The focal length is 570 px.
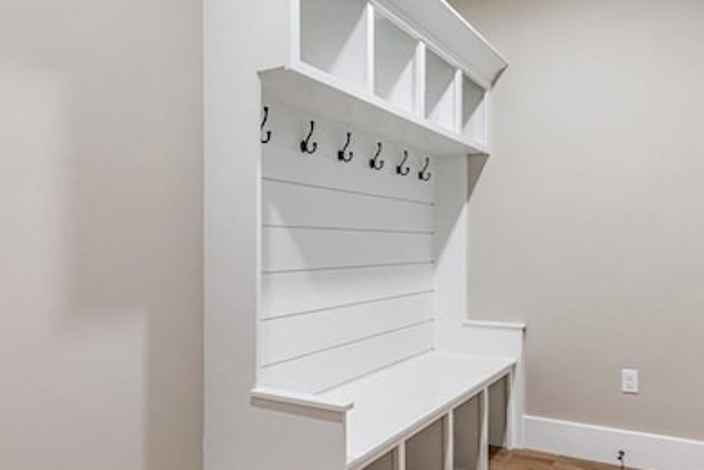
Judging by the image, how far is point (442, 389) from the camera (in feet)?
7.74

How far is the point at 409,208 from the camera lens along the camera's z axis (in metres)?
2.97

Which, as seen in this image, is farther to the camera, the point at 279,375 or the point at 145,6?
the point at 279,375

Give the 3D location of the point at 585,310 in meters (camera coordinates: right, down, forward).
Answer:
(1.19, 0.38, 2.74)

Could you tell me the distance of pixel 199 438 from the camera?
6.11 ft

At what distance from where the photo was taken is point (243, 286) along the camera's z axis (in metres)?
1.78

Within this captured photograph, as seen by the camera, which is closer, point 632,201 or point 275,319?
point 275,319

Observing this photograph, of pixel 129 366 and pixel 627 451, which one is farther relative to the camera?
pixel 627 451

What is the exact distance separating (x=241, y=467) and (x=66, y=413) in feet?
1.73

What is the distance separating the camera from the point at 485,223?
3.06 m

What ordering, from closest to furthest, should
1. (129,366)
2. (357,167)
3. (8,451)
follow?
(8,451)
(129,366)
(357,167)

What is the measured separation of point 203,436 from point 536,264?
1831 millimetres

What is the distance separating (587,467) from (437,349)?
975 mm

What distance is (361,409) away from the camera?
214 cm

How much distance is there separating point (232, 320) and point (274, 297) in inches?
12.3

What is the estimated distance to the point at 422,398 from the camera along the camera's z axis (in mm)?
2242

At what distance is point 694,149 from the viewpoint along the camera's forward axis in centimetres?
248

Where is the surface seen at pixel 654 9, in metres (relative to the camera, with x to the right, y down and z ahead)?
(1.46, -1.09, 2.57)

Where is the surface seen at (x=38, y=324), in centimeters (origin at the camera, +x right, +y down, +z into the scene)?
(-74, 22, 148)

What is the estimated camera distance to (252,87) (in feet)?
5.83

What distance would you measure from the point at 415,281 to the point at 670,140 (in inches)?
57.2

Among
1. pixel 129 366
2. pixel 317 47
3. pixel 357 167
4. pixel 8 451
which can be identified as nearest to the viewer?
pixel 8 451

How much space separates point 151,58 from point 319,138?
730 mm
